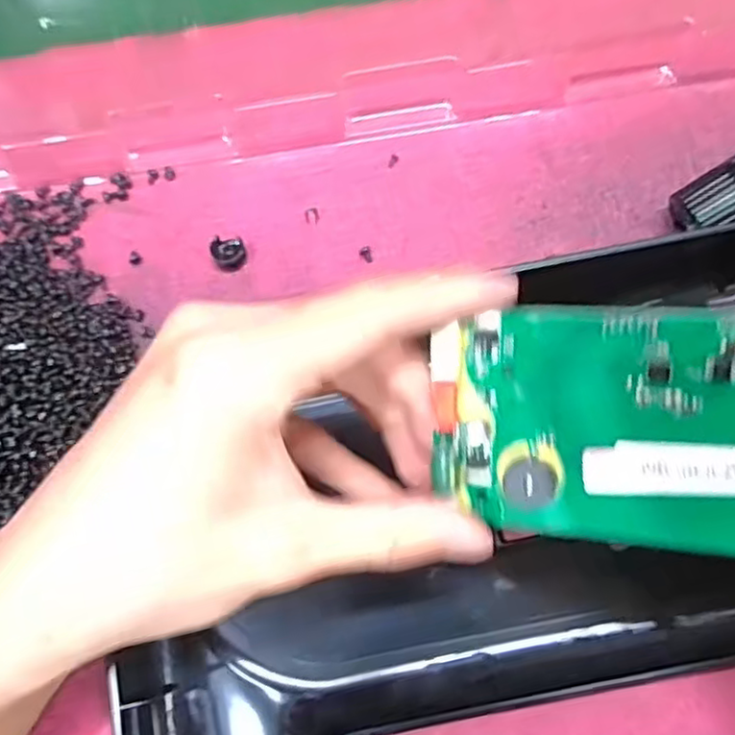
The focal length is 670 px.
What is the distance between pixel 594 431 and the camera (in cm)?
18.1

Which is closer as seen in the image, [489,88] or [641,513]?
[641,513]

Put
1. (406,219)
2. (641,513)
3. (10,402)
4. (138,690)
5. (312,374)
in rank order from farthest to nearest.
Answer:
(406,219)
(10,402)
(138,690)
(641,513)
(312,374)

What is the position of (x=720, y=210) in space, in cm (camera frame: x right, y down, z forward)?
(13.5, -6.0, 26.8)

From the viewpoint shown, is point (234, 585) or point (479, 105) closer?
point (234, 585)

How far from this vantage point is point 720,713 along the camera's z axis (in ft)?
0.764

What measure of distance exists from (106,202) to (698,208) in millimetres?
247

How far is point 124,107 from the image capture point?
0.311m

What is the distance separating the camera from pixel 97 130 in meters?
0.305

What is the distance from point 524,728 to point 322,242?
20.3 centimetres

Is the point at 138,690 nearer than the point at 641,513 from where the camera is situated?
No

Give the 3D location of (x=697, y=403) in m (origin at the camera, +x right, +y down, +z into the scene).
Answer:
(0.081, 0.009, 0.171)

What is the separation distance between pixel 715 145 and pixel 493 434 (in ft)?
0.659

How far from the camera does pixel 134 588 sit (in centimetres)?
15.9

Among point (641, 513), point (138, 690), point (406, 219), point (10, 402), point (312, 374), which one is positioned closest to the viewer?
point (312, 374)

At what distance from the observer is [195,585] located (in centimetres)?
16.0

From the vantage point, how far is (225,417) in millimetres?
148

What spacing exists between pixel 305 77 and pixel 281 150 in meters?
0.039

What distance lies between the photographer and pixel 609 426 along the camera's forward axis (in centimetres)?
17.9

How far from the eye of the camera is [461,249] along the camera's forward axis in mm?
290

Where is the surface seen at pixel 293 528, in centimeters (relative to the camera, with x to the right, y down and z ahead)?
(-1.9, 4.0, 16.5)

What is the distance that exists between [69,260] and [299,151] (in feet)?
0.367
